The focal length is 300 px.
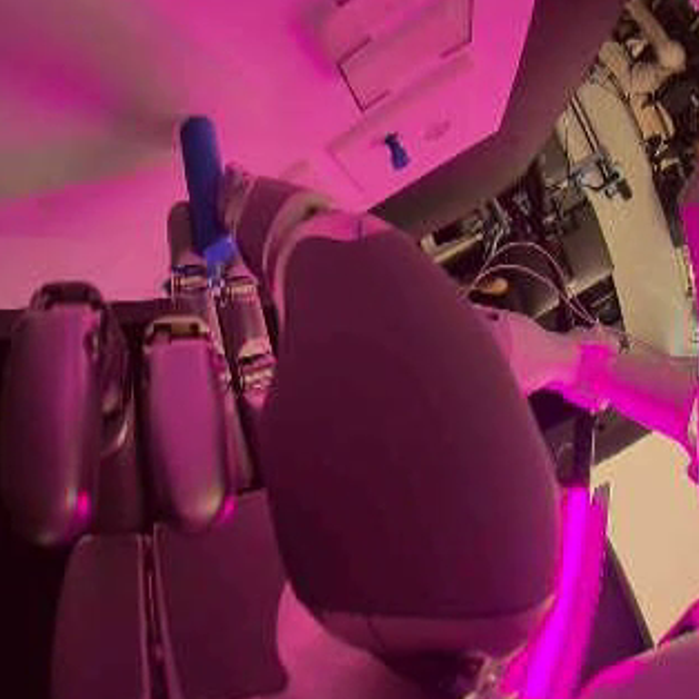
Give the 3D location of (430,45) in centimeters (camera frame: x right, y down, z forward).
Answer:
(4.3, -11.4, 11.2)

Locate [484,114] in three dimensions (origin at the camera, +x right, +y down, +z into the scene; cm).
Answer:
(13.6, -17.5, 23.9)

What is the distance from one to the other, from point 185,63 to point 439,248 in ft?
5.72

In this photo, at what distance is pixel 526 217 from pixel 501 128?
461mm

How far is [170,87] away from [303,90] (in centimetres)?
6.9

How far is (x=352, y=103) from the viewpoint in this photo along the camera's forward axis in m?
0.16

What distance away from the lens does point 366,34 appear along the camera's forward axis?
95 millimetres

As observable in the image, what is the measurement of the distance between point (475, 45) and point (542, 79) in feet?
0.47

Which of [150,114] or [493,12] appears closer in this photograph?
[150,114]

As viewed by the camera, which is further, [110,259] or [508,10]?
[110,259]

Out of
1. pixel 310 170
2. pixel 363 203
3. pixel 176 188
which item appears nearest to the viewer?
pixel 176 188

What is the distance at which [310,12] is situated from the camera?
0.09 meters

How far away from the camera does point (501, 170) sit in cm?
46.0

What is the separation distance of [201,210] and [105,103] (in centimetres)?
5.4

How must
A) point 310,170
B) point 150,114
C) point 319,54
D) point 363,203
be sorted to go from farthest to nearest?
point 363,203 > point 310,170 > point 319,54 > point 150,114

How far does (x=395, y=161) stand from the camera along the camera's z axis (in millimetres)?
198

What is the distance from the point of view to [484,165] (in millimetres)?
394

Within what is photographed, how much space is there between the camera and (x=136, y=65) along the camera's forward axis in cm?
6.8

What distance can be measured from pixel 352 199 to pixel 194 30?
218mm

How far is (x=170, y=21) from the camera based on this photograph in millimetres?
63

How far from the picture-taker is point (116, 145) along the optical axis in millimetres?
90

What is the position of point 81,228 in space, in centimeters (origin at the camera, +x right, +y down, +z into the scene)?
(-14.7, -5.1, 11.6)
